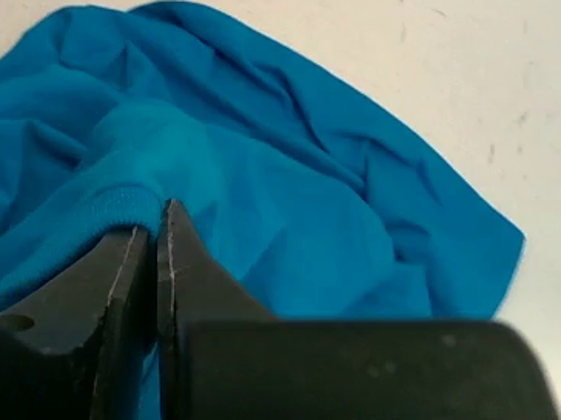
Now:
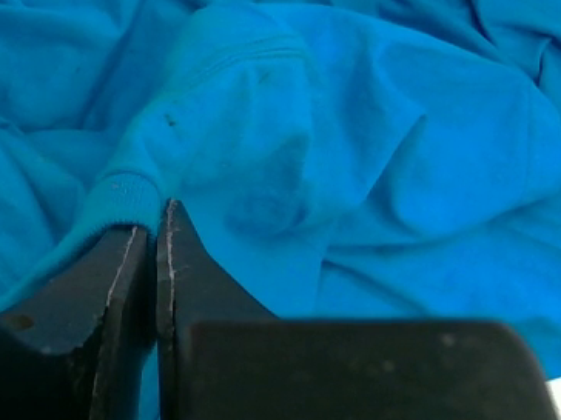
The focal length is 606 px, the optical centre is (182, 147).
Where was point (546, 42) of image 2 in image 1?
[367, 143]
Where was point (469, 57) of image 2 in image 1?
[309, 177]
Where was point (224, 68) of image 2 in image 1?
hidden
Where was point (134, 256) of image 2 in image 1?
on the gripper
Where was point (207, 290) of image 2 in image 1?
on the gripper
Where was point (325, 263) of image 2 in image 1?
hidden
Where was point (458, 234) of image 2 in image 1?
hidden
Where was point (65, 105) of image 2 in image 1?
out of view
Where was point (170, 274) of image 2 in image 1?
on the gripper
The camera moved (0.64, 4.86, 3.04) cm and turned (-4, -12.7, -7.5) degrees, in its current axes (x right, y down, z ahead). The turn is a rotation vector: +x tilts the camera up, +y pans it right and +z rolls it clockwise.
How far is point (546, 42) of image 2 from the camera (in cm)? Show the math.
In image 1: (367, 143)
Lens distortion: small
Without the rotation = (367, 143) rotated by (4, 12.7, 7.5) degrees = (529, 134)
Disparity in y = 134 - 42 = 92 px
Pixels from centre = 134 - 147 = -13 px
Depth = (focal length * move down - pixels from centre * move ahead) / disparity = (606 * 4.86 - (-13) * 3.04) / 92 = (2945.16 - (-39.52)) / 92 = 2984.68 / 92 = 32.4 cm
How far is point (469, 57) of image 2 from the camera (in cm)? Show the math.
In image 1: (309, 177)
Lens distortion: small
Without the rotation = (309, 177) rotated by (4, 12.7, 7.5) degrees = (455, 162)
Disparity in y = 162 - 57 = 105 px
Pixels from centre = 162 - 147 = 15 px
Depth = (focal length * move down - pixels from centre * move ahead) / disparity = (606 * 4.86 - 15 * 3.04) / 105 = (2945.16 - 45.6) / 105 = 2899.56 / 105 = 27.6 cm
